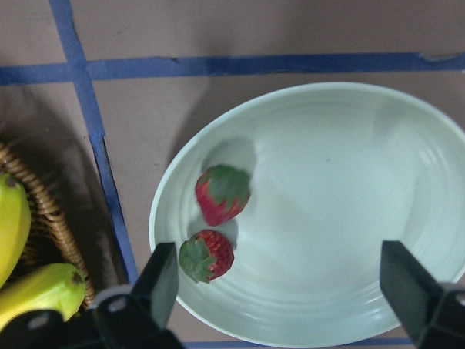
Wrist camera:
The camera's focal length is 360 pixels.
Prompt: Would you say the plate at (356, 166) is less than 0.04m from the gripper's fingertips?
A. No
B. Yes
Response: A. No

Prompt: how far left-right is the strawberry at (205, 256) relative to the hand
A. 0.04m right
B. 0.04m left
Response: B. 0.04m left

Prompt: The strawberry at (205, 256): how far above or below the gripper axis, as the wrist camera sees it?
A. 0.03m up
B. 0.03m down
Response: B. 0.03m down

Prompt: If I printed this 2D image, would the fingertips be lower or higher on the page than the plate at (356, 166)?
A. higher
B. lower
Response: B. lower

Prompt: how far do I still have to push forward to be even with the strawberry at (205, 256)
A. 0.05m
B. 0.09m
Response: A. 0.05m

